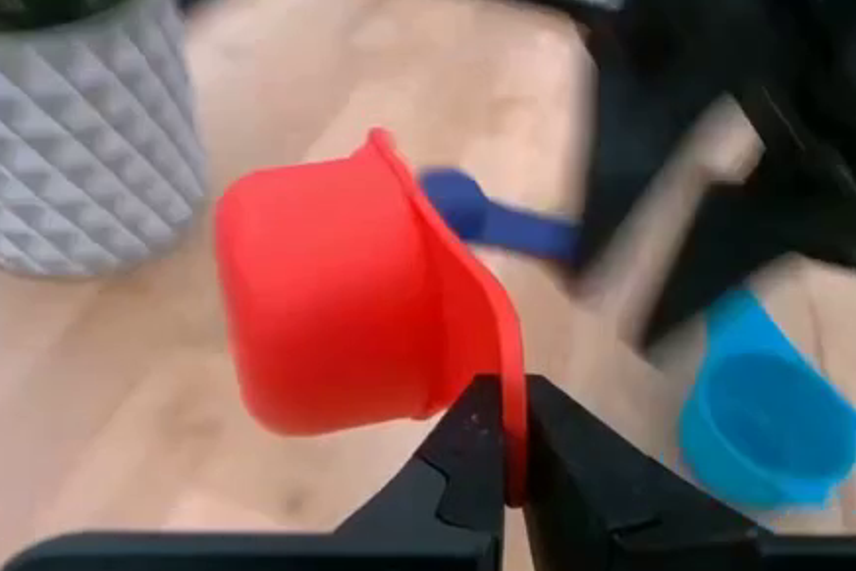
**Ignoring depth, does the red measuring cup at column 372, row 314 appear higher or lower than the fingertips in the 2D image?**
Higher.

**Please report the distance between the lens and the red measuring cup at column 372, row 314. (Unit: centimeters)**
14.4 centimetres.

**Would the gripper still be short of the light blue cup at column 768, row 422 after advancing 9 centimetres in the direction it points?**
Yep.

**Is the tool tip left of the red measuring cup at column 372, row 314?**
Nope.

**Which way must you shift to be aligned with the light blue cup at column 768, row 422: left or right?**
Right.

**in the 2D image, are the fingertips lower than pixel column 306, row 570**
Nope.

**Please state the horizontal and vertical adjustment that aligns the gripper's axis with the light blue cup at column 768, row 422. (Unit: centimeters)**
Right by 14.4 centimetres and down by 10.3 centimetres.

